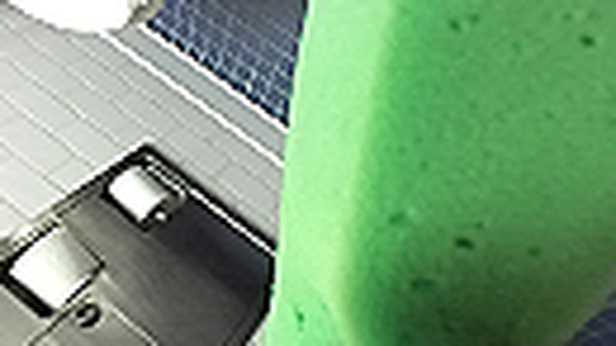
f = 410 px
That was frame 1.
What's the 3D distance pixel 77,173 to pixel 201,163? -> approximately 26.2 cm
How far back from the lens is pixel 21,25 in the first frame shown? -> approximately 109.5 cm
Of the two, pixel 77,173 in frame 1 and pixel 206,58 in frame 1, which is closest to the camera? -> pixel 77,173 in frame 1
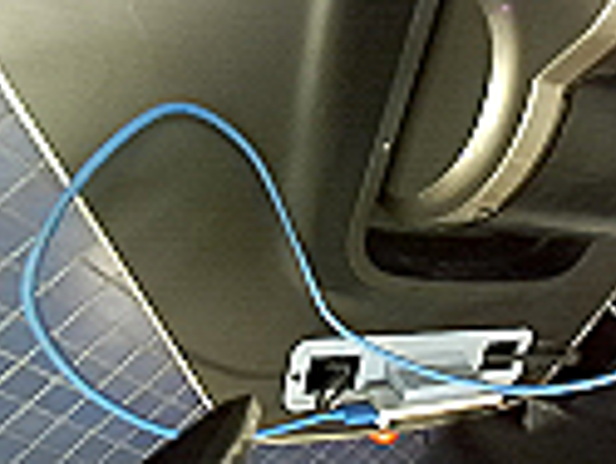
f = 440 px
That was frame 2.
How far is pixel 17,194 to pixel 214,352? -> approximately 37.6 cm
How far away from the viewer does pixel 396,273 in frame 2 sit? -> approximately 27.0 cm
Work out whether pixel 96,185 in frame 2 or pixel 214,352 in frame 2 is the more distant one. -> pixel 214,352 in frame 2
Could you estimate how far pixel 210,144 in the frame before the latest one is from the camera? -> approximately 104.8 cm
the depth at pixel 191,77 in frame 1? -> approximately 114.6 cm
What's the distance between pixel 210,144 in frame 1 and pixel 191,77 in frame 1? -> approximately 22.8 cm
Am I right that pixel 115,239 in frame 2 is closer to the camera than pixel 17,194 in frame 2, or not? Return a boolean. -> true
